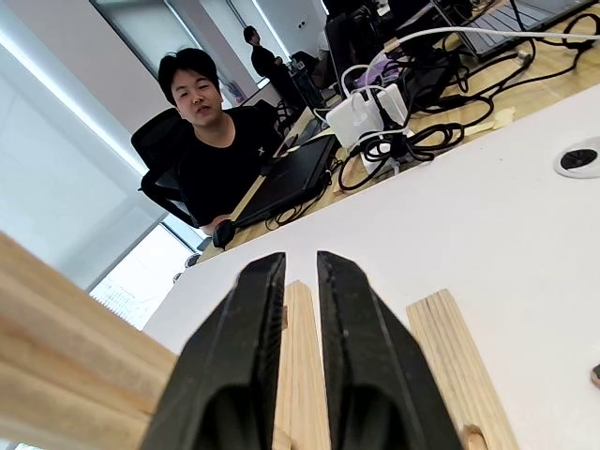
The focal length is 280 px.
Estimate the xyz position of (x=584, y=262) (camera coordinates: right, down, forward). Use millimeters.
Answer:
(193, 14, 192)

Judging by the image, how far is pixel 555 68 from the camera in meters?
0.394

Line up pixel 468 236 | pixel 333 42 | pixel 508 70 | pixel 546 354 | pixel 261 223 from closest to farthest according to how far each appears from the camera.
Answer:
pixel 546 354 < pixel 468 236 < pixel 508 70 < pixel 261 223 < pixel 333 42

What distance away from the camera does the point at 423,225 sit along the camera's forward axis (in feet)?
1.035

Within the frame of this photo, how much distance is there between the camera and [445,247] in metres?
0.275

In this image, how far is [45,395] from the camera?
0.099 m

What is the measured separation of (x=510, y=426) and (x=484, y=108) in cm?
44.8

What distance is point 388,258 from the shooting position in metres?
0.312

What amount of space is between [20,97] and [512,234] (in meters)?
2.035

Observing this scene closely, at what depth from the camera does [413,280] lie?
0.885 ft

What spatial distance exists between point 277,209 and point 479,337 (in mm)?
493

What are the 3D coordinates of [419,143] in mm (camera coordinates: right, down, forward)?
(191, -155, 454)

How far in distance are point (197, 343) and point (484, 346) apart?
203mm

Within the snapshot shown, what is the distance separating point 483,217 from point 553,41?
0.417m

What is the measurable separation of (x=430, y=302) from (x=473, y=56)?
2.066 feet

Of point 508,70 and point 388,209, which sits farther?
point 508,70

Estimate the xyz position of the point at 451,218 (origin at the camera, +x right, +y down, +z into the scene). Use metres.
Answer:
(0.158, -0.024, 0.298)

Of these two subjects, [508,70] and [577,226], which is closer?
[577,226]

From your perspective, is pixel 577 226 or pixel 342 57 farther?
pixel 342 57

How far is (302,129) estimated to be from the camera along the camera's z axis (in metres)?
1.185

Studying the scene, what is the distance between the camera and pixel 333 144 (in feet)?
2.354

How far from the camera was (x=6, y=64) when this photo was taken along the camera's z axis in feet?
4.369

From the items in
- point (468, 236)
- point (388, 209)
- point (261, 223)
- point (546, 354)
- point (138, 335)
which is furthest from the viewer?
point (261, 223)
